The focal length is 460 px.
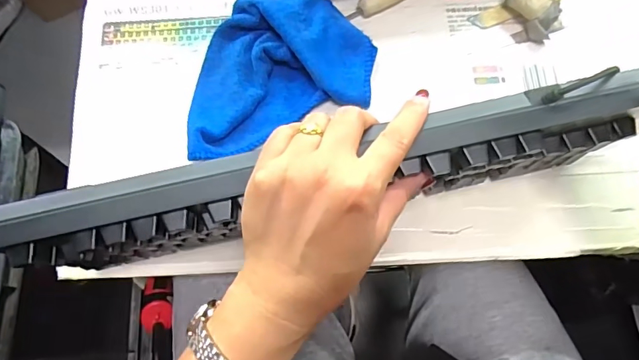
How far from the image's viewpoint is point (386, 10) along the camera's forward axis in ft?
1.562

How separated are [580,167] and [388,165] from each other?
0.252 meters

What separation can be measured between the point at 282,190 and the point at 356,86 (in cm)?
20.3

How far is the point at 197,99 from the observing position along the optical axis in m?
0.436

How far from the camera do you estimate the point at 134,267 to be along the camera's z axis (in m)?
0.421

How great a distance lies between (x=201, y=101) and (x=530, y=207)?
31.9 centimetres

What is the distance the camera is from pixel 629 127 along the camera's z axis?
0.332m

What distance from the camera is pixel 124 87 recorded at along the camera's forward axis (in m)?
0.460

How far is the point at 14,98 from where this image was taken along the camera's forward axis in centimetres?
133.5

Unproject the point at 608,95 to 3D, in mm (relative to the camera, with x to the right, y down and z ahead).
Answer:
(185, -54, 294)

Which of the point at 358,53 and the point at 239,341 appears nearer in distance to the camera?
the point at 239,341

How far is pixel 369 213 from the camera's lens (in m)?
0.254

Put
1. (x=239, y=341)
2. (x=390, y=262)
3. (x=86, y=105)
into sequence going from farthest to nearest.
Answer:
1. (x=86, y=105)
2. (x=390, y=262)
3. (x=239, y=341)

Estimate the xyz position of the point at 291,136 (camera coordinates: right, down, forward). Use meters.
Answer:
(-0.017, -0.026, 0.277)

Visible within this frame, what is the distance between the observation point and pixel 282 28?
425 mm

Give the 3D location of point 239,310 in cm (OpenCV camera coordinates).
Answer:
(-4.5, 7.4, 26.3)

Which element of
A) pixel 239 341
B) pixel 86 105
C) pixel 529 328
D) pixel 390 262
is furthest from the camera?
pixel 529 328

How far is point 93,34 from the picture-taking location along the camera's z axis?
469 millimetres

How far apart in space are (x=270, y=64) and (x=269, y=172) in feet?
0.672

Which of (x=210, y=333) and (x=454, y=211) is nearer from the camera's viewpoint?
(x=210, y=333)

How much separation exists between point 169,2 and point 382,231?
13.98 inches

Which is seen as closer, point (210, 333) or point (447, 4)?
point (210, 333)

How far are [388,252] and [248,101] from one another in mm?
187
